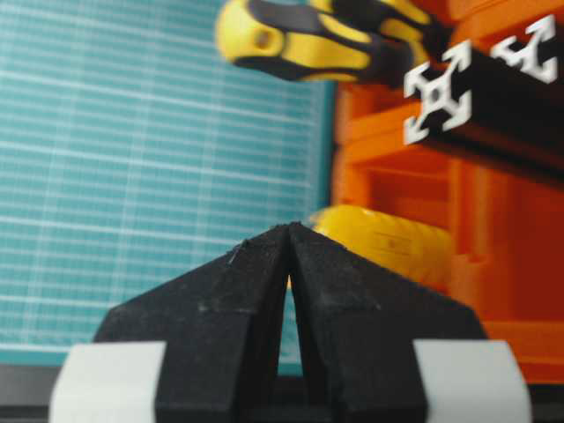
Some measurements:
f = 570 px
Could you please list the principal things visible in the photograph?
Lined surface, orange tray-like area, yellow and black handles, yellow object, black bars, gripper fingers
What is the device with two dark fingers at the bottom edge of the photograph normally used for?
It is normally used for grasping and holding objects.
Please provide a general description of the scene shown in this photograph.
The photograph shows a close view of a work surface, with a pale blue-green lined area on the left and an orange area with raised edges on the right. Yellow and black handle-like objects and black bars with silvery ends lie towards the upper right, and a yellow object rests below them. The dark fingers of a gripper extend into view from the bottom.
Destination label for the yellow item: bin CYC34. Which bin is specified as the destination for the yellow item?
Bin CYC34
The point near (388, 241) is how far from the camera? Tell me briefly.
Close to 233 mm.
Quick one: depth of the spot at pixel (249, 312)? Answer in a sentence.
The spot at pixel (249, 312) sits about 85 mm away.
